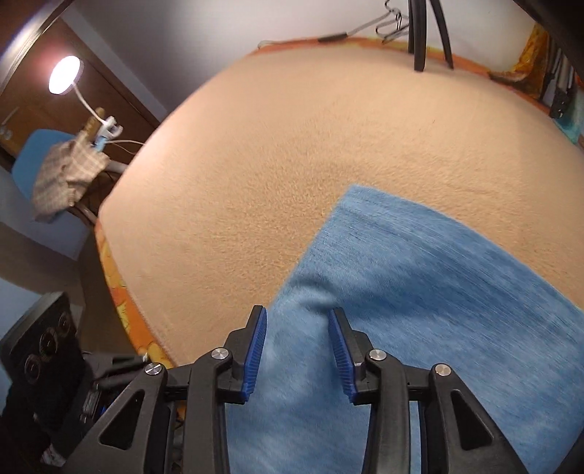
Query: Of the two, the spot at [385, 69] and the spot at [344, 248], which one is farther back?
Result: The spot at [385, 69].
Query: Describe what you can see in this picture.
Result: A black gripper is positioned over a blue cloth lying on a light tan tabletop, with a lit lamp and a chair in the background.
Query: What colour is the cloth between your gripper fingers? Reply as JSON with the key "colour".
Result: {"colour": "blue"}
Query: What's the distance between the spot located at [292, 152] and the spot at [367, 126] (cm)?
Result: 7.7 cm.
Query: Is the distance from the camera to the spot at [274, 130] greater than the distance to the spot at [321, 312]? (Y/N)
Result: Y.
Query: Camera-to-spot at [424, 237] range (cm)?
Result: 12.4 cm.
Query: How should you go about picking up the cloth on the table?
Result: Pinch a raised fold of the cloth between your fingers and lift it slowly so it doesn't slip.
